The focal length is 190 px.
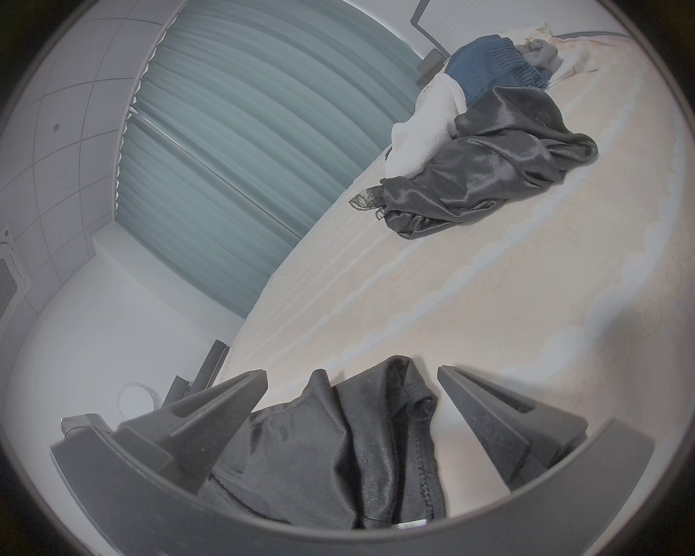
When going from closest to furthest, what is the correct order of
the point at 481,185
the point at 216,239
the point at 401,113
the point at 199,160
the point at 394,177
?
the point at 481,185 < the point at 394,177 < the point at 401,113 < the point at 199,160 < the point at 216,239

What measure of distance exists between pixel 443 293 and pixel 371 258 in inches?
5.31

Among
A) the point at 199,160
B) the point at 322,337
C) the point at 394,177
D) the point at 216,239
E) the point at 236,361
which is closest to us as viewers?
the point at 394,177

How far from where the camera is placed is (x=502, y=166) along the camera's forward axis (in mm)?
105

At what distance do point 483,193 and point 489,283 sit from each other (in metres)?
0.076

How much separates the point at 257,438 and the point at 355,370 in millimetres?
137

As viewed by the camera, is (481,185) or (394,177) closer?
(481,185)

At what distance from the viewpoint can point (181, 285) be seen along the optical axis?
1.952m

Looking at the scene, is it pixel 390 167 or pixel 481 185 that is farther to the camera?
pixel 390 167

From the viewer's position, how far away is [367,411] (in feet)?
0.348

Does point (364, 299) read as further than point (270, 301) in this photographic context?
No

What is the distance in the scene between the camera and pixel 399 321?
148mm

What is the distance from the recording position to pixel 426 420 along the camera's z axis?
8.2cm

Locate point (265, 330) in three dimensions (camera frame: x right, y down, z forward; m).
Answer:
(-0.242, 0.155, 0.517)

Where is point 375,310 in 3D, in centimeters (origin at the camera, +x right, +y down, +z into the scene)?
(2.8, 3.2, 18.0)

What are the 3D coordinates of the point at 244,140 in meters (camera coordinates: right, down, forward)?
(-0.766, -1.016, 1.091)

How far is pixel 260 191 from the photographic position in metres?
1.355

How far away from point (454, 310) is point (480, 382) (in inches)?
2.04

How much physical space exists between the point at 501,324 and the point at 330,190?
1472mm

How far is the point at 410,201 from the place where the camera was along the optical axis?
17.8 centimetres

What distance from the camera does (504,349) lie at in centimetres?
7.5

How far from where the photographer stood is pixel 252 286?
6.597ft

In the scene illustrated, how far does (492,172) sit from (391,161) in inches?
5.36
